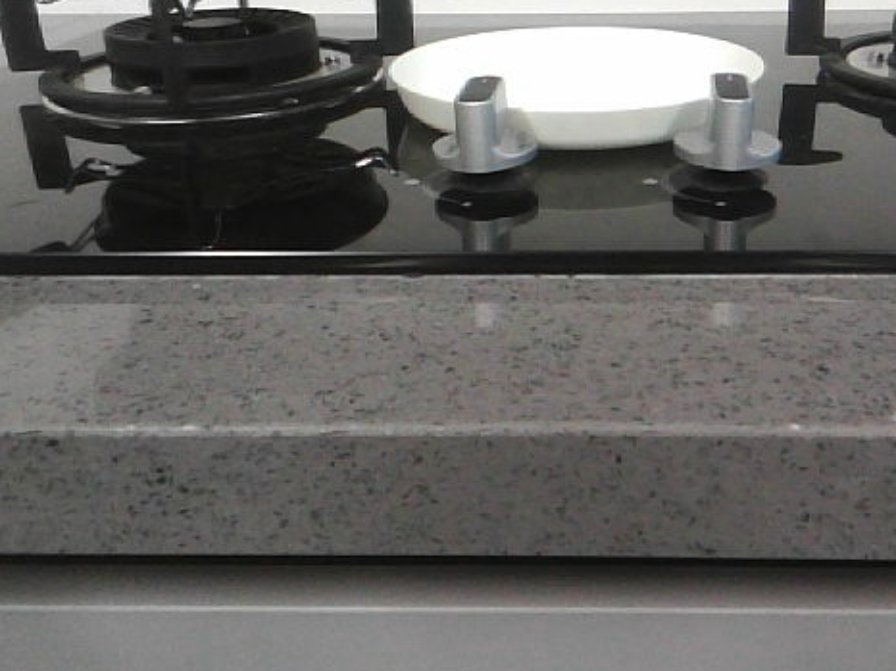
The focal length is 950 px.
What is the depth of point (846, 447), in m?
0.23
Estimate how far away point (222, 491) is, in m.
0.24
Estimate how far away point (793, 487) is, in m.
0.24
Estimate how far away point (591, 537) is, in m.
0.24
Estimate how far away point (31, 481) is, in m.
0.24
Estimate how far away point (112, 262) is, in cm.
31.7
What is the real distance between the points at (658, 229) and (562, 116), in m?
0.48
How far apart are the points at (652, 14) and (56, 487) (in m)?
0.64
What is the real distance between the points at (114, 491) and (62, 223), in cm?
73.1
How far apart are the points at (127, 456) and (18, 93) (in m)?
0.72
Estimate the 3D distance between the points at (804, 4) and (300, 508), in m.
0.40
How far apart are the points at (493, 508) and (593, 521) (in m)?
0.03
